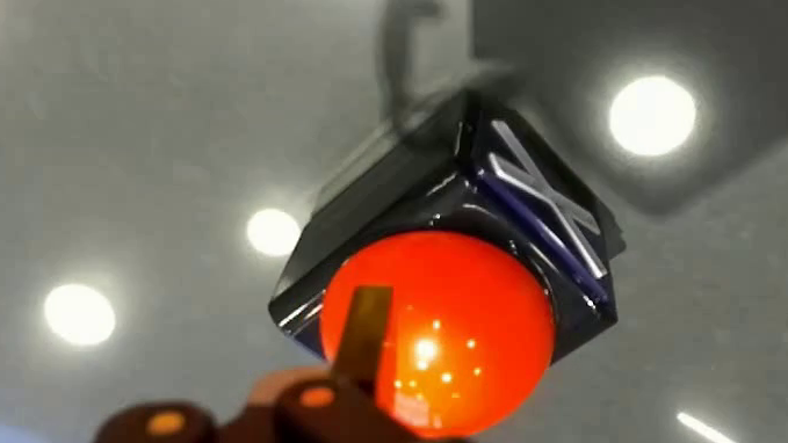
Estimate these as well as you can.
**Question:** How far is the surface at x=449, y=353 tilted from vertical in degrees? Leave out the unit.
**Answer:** 62

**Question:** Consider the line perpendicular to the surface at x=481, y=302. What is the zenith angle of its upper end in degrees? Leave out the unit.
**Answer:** 52

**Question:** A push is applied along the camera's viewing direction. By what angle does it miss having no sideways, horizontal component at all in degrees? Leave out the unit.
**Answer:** 30

